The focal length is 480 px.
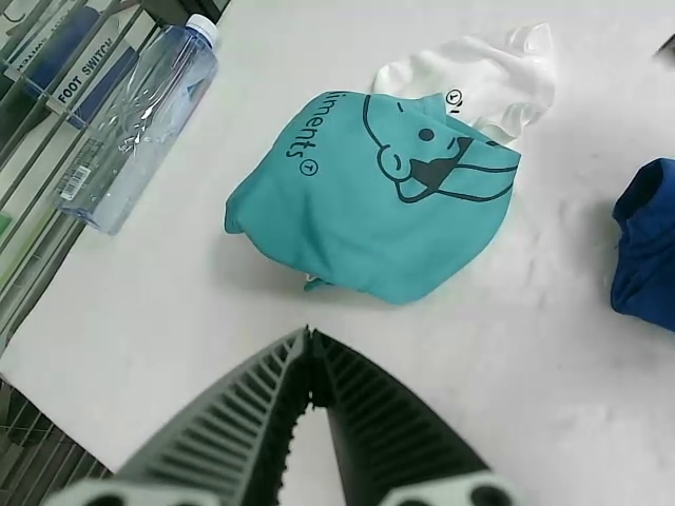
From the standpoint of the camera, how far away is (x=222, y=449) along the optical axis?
8.5 centimetres

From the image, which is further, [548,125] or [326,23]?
[326,23]

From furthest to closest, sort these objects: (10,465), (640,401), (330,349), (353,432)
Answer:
(10,465)
(640,401)
(330,349)
(353,432)

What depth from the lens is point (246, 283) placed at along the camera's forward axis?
1.229 feet

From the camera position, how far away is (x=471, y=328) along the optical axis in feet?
0.966

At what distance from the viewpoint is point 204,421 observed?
3.62 inches

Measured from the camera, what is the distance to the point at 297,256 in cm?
31.6

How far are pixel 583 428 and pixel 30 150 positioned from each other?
0.590 metres

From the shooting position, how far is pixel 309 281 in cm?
33.9

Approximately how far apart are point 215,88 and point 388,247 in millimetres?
297

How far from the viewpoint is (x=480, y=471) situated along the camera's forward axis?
0.260 ft

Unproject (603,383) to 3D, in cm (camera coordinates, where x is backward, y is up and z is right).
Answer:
(-25.6, -7.0, 14.2)

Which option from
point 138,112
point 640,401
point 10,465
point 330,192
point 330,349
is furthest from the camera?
point 10,465

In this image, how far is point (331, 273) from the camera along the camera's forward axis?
0.312m

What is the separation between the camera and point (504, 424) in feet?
0.873

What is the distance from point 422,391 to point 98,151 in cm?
34.7

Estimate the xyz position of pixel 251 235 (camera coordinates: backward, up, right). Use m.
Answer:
(-0.310, 0.012, -0.057)

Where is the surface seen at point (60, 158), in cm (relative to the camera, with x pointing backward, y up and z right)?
(-49.7, 9.8, -28.9)

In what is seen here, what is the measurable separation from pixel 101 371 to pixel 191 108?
0.269 metres

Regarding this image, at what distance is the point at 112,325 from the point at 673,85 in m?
0.457

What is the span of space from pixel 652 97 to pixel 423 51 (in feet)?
0.560

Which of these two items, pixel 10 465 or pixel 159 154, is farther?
pixel 10 465

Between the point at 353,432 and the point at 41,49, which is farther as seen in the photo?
the point at 41,49
